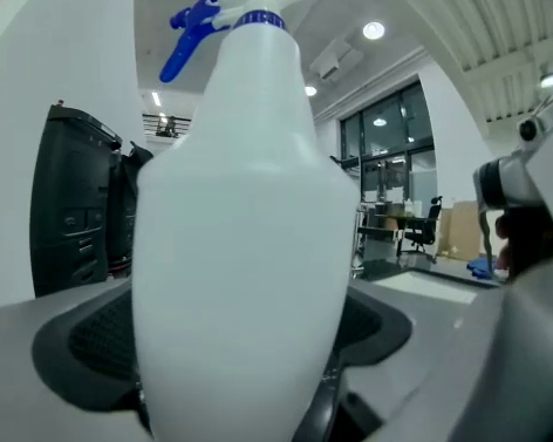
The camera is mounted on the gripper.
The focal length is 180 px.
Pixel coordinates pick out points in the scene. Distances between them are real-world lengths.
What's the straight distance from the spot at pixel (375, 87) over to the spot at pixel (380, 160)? 217.1 cm
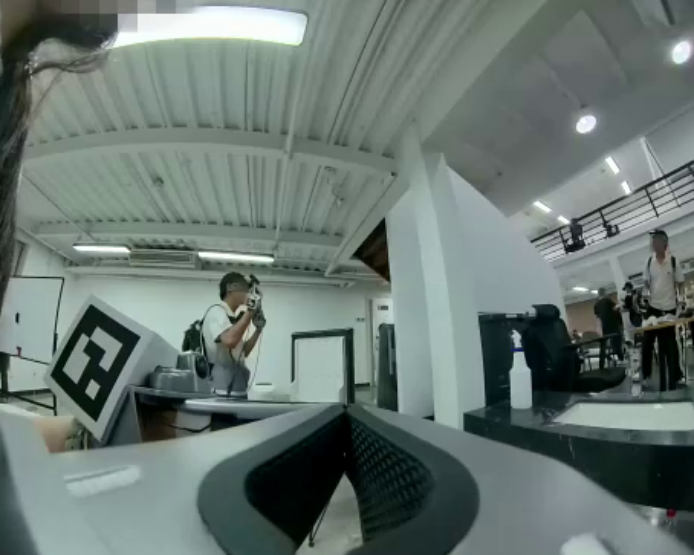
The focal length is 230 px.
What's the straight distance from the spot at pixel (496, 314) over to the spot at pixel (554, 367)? 74.5 cm
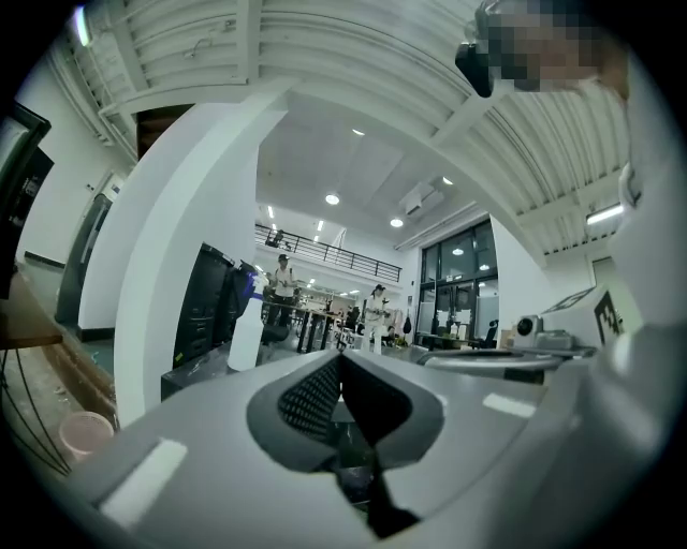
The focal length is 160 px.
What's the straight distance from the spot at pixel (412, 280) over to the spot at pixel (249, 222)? 615.7 cm
